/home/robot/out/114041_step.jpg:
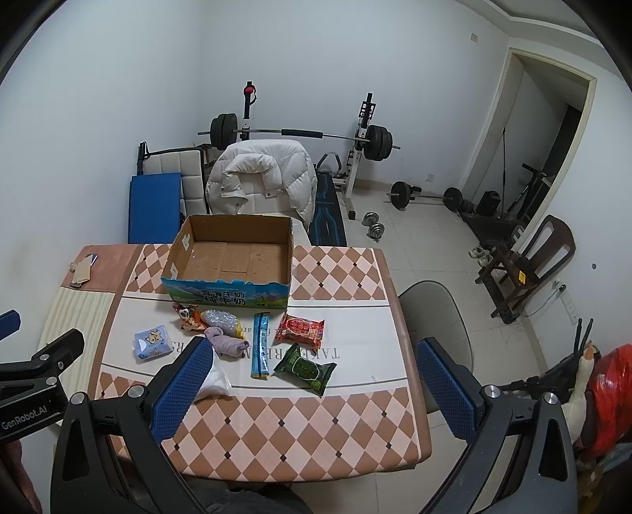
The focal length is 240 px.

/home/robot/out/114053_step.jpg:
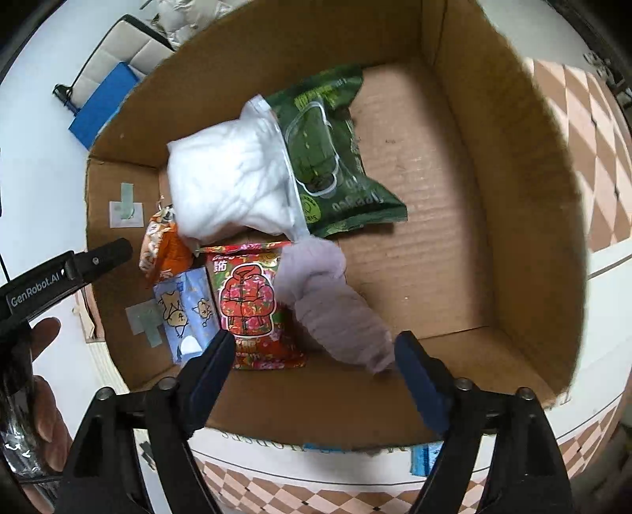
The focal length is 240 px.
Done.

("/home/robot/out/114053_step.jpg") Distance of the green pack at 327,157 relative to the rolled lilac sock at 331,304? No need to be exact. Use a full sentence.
Going straight from the rolled lilac sock at 331,304 to the green pack at 327,157 covers 0.1 metres.
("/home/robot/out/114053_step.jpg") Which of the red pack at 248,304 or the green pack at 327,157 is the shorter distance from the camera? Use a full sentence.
Of the green pack at 327,157 and the red pack at 248,304, the one nearer the lens is the green pack.
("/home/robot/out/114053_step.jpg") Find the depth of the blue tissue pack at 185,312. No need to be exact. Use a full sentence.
The distance from the camera to the blue tissue pack at 185,312 comes out to 0.2 metres.
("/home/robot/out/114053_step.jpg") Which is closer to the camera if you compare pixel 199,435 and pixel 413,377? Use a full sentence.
In the depth comparison of pixel 199,435 and pixel 413,377, the closer one is pixel 413,377.
